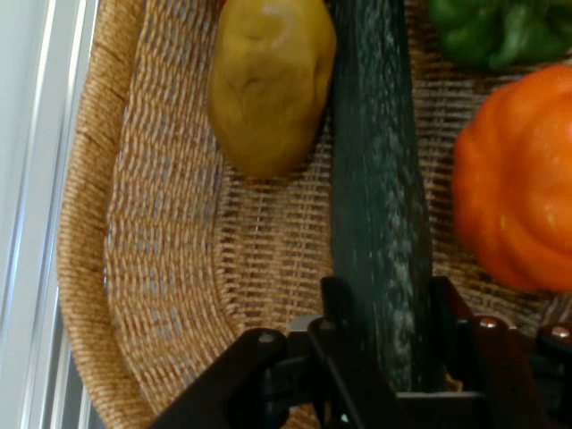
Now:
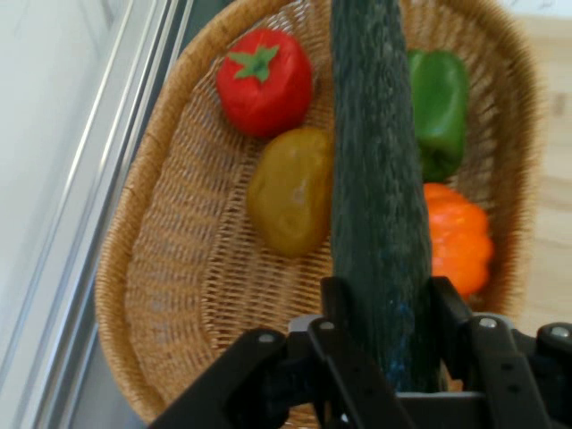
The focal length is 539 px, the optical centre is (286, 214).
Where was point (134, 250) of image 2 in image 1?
[109, 220]
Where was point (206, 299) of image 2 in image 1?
[223, 270]
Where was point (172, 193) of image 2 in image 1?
[151, 127]
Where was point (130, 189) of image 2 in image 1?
[85, 134]
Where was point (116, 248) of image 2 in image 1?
[79, 224]
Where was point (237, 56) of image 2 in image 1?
out of view
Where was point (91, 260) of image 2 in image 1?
hidden
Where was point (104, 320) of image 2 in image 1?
[76, 334]
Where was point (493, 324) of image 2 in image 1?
on the gripper
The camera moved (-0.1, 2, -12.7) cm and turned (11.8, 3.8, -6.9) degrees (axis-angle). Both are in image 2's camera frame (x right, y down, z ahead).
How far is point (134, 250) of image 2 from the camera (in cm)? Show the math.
In image 1: (109, 220)
Lens distortion: small
Without the rotation = (109, 220) rotated by (-11.8, -3.8, 6.9) degrees = (58, 309)
Shift in x = 58 - 134 = -76 px
Pixels from centre = 58 - 286 = -228 px
Depth = (focal length · move right - pixels from centre · move ahead) / shift = (539 · (-0.1) - (-228) · (-12.7)) / (-76) = (-53.9 - 2895.6) / (-76) = -2949.5 / (-76) = 38.8 cm
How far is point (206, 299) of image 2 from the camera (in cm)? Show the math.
In image 1: (223, 270)
Lens distortion: small
Without the rotation = (223, 270) rotated by (-11.8, -3.8, 6.9) degrees = (169, 377)
Shift in y = 377 - 299 = 78 px
Pixels from centre = 377 - 214 = 163 px
Depth = (focal length · move down - pixels from centre · move ahead) / shift = (539 · 2 - 163 · (-12.7)) / 78 = (1078 - (-2070.1)) / 78 = 3148.1 / 78 = 40.4 cm
